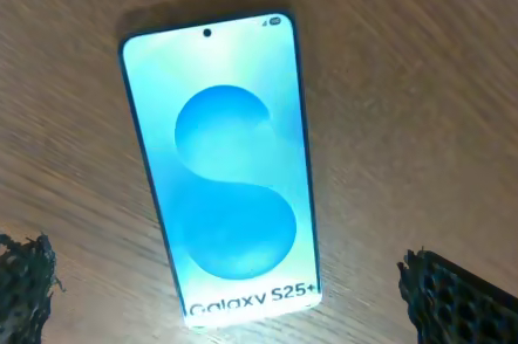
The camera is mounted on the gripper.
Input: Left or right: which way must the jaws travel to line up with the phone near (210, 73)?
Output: From what I can see, left.
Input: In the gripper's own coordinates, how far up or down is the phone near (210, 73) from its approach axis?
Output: Shift 2.4 cm up.
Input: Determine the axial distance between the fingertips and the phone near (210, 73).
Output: 8.7 cm in the pointing direction.
